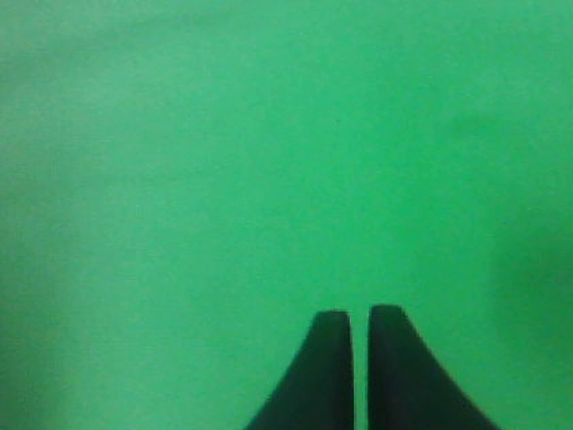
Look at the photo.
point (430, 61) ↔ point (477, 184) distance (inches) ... 1.5
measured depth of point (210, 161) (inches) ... 8.9
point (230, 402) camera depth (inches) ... 8.5
